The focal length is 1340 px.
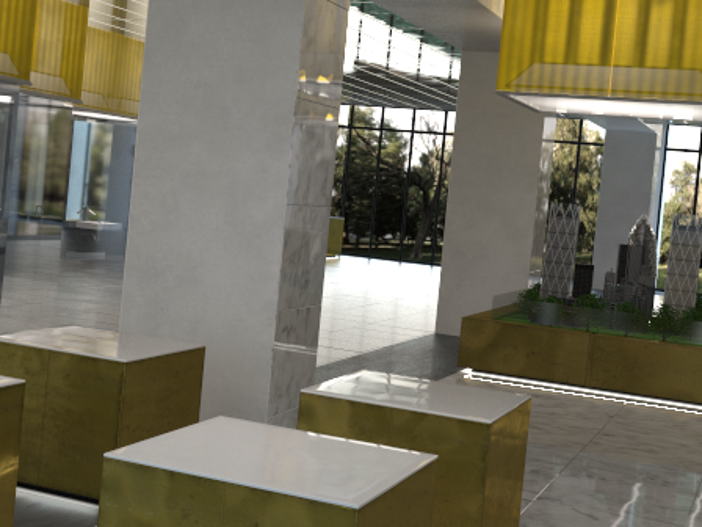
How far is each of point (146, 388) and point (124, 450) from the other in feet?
11.7

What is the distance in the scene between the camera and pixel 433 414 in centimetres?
911

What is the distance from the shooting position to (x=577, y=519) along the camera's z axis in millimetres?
11821

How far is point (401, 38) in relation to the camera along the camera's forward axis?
96.3 ft

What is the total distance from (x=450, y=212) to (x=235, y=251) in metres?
13.8

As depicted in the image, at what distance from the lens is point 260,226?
12.7 metres

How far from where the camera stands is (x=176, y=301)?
1295cm

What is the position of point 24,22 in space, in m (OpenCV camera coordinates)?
(-5.53, -4.12, 22.22)

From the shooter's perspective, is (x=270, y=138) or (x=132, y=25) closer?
(x=270, y=138)

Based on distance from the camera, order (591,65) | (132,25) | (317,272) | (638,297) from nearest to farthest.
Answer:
(317,272), (591,65), (638,297), (132,25)

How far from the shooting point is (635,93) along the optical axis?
19.5 meters

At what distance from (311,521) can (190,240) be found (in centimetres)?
696

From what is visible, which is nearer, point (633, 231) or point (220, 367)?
point (220, 367)

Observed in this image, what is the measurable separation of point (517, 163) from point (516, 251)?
163cm

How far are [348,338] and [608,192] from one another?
25651 millimetres

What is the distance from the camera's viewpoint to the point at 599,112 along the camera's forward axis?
2242 centimetres

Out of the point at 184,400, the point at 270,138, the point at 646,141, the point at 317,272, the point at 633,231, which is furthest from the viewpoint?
the point at 646,141

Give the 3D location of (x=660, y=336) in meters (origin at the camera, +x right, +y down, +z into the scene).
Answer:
(4.21, 1.00, 20.17)

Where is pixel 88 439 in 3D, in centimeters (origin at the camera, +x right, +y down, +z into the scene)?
(-195, 132, 984)

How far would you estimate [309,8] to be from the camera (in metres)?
12.6

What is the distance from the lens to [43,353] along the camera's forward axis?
994 centimetres

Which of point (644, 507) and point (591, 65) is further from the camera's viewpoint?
point (591, 65)

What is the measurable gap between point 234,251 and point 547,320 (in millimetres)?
8774
